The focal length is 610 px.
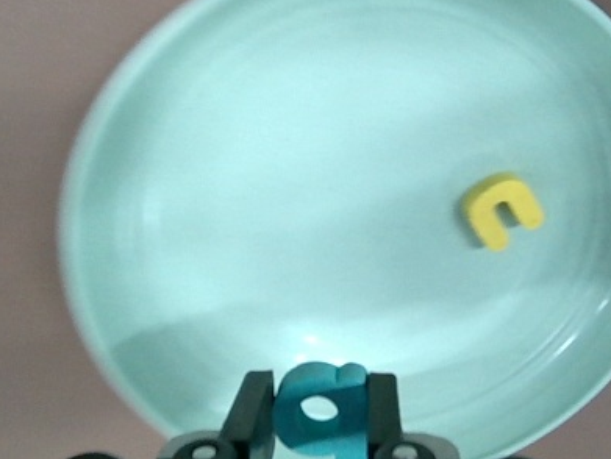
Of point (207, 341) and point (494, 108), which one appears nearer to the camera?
point (494, 108)

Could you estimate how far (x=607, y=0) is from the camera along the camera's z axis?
182 millimetres

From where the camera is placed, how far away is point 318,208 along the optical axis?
0.210 metres

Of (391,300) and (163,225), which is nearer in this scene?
(163,225)

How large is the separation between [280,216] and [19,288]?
97 mm

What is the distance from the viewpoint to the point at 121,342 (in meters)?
0.209

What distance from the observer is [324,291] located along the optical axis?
0.225 m

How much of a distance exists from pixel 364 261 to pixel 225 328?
5.7 cm

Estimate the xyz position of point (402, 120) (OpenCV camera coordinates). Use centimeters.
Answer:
(3.2, -3.6, 19.6)

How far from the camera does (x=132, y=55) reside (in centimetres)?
18.9

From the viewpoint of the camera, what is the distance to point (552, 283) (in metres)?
0.222

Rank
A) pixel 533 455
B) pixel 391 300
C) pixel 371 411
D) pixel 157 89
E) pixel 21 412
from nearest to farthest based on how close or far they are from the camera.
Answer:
pixel 371 411 → pixel 157 89 → pixel 391 300 → pixel 21 412 → pixel 533 455

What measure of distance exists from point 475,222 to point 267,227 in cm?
7.2

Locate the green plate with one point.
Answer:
[174, 205]

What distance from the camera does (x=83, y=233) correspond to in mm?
188

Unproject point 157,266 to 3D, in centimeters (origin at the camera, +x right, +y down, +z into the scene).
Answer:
(-5.0, 1.2, 21.2)

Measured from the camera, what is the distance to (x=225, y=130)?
195 millimetres

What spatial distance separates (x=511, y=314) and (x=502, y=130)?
0.075 m
